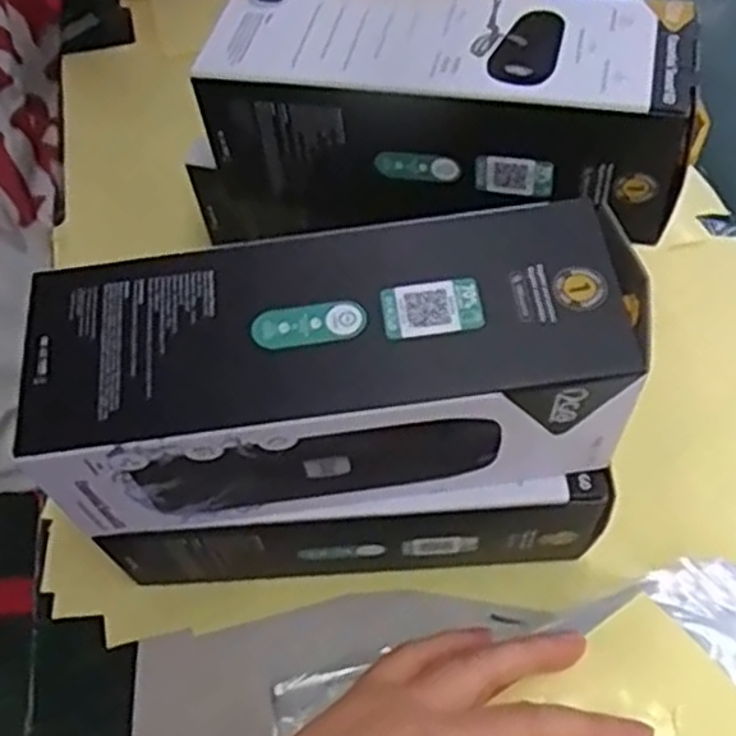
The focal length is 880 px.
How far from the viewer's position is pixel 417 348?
0.284 metres

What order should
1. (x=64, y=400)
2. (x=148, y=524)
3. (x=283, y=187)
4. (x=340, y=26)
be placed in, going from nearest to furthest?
(x=64, y=400) < (x=148, y=524) < (x=340, y=26) < (x=283, y=187)

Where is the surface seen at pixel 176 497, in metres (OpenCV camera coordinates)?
(-0.069, 0.047, 0.315)

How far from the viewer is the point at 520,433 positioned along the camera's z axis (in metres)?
0.304

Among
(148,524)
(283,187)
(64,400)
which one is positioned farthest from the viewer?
(283,187)

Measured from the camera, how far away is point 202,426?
273 mm

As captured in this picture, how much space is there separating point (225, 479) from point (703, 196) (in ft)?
1.106

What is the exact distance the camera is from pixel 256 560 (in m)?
0.377

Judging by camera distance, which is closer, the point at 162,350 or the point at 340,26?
the point at 162,350

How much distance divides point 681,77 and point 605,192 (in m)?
0.052

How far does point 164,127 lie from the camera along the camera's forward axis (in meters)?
0.733

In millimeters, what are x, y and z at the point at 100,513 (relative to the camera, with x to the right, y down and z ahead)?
(-97, 53, 318)

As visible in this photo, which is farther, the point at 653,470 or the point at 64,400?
the point at 653,470

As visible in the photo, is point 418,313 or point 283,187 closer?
point 418,313

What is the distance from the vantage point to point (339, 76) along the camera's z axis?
0.359 m

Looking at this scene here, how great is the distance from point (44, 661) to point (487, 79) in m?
0.314

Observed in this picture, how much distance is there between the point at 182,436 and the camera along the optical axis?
0.275 meters

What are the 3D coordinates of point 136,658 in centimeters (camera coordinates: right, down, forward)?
(-10.2, 12.8, 38.5)

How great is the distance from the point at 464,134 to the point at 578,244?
8.7 cm

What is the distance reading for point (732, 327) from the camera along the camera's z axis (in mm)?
449

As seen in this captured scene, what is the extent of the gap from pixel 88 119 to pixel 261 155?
33.6 cm

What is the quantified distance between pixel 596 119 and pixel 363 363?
0.144 metres

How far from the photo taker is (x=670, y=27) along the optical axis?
0.357m
